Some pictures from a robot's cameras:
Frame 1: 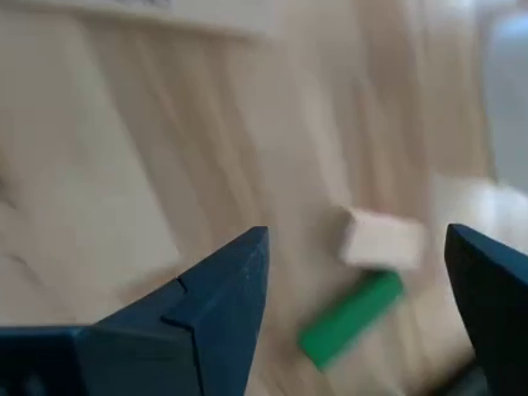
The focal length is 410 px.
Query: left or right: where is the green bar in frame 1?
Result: right
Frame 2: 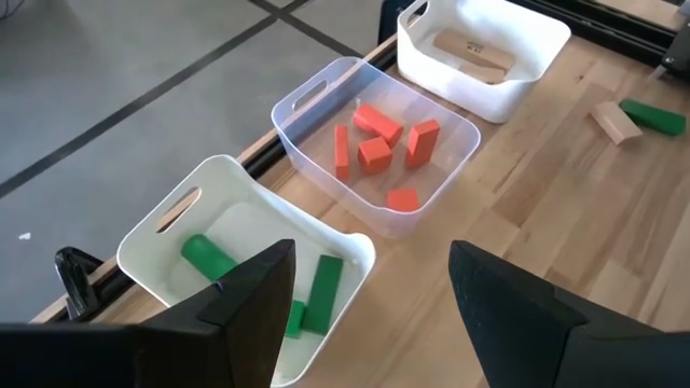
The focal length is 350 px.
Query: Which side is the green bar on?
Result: left
